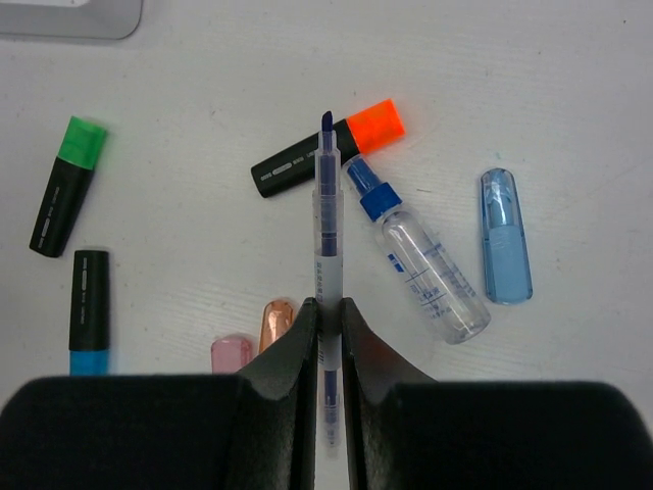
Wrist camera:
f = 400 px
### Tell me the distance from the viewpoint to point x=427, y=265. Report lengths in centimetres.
approx. 24.1 cm

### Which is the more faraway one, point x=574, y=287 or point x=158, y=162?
point x=158, y=162

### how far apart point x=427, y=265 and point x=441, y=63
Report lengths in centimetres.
approx. 13.7 cm

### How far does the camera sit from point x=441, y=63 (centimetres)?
approx. 26.5 cm

